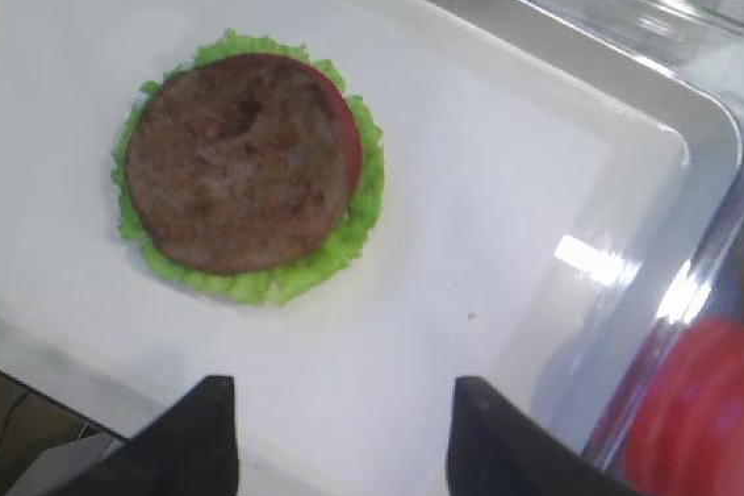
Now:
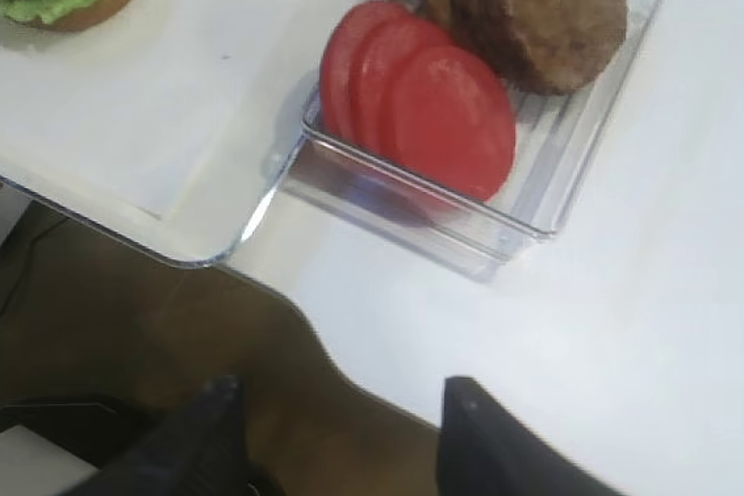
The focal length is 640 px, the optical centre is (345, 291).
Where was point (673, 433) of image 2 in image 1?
out of view
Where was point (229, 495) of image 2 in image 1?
on the gripper
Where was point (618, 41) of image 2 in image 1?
out of view
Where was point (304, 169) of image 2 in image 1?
hidden
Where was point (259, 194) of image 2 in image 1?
hidden
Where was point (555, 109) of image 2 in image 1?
out of view
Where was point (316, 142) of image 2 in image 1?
hidden
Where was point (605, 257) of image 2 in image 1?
out of view
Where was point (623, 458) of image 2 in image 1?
out of view
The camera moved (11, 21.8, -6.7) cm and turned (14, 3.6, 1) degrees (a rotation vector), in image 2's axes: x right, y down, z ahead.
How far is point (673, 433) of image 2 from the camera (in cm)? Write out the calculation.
Match in image 1: out of view, so can't triangulate
Estimated depth ≈ 31.7 cm
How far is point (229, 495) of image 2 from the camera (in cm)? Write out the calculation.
Match in image 1: it moves with the camera, so can't triangulate
Estimated depth ≈ 10.7 cm
